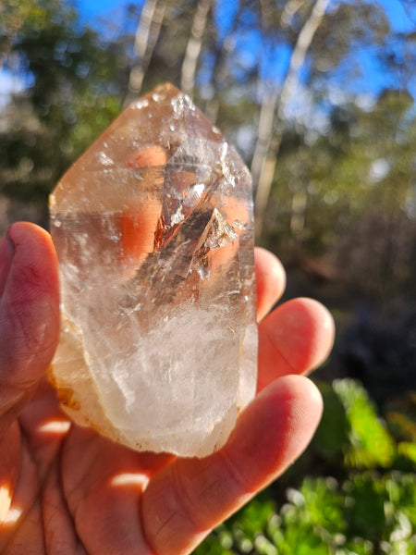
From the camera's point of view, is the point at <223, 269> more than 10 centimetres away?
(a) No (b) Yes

(b)

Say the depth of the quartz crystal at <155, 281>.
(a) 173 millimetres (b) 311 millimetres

(a)

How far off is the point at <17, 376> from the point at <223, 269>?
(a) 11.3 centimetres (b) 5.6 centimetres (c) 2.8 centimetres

(b)

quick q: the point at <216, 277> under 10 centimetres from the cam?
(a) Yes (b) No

(b)

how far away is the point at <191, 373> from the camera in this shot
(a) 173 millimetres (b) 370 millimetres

(a)

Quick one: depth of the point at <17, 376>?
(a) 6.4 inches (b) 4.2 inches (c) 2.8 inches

(a)

